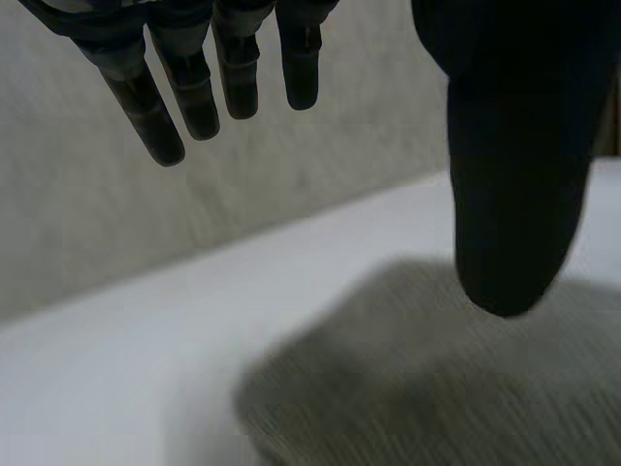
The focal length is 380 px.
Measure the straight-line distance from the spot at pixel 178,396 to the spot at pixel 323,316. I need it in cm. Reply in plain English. The vector from the spot at pixel 178,396 to the spot at pixel 323,316 has a length of 13.5 centimeters.
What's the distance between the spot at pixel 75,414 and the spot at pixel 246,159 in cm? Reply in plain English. Measured in 3D, the distance from the spot at pixel 75,414 to the spot at pixel 246,159 is 47.0 centimeters.
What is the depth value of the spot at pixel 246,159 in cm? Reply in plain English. Along the camera's viewing axis, the spot at pixel 246,159 is 66.8 centimeters out.
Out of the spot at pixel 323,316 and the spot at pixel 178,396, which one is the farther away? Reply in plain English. Of the pair the spot at pixel 323,316 and the spot at pixel 178,396, the one farther out is the spot at pixel 323,316.
